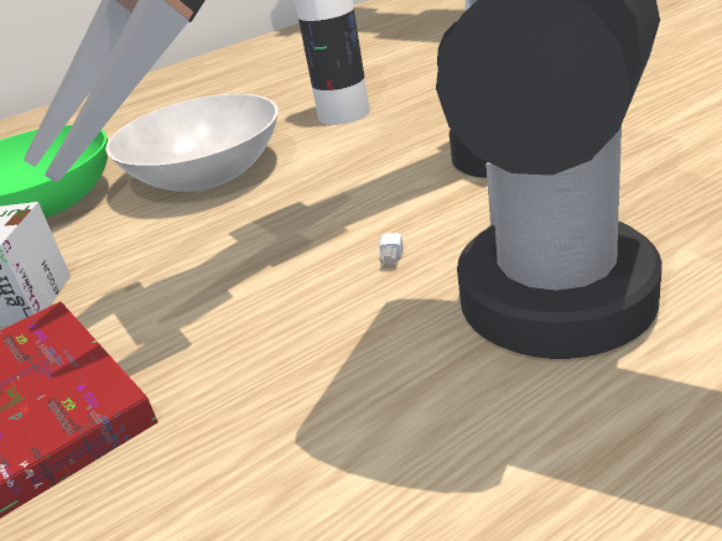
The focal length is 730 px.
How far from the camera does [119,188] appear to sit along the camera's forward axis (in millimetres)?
760

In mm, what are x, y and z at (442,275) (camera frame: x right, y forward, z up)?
(60, 536, -4)

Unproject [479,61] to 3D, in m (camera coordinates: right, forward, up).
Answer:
(0.059, 0.365, 0.104)

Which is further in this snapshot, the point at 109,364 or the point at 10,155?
the point at 10,155

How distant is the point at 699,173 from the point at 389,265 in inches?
10.62

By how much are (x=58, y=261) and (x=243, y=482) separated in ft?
0.991

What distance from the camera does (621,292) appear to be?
43.0cm

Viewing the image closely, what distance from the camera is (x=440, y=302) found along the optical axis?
0.509 m

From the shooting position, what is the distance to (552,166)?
0.380m

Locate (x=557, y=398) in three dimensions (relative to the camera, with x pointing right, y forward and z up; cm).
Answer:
(11.1, 41.7, -7.2)

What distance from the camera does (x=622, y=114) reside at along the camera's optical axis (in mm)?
350

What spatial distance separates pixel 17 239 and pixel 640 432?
1.476 ft

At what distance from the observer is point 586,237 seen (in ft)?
1.387

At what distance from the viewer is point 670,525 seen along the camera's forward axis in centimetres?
33.9

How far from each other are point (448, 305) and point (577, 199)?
0.130 meters

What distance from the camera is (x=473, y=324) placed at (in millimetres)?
470

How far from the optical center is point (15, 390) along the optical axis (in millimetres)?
465

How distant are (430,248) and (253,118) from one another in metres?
0.308

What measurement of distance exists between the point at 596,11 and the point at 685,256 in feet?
0.783

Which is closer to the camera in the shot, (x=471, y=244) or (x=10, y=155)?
(x=471, y=244)
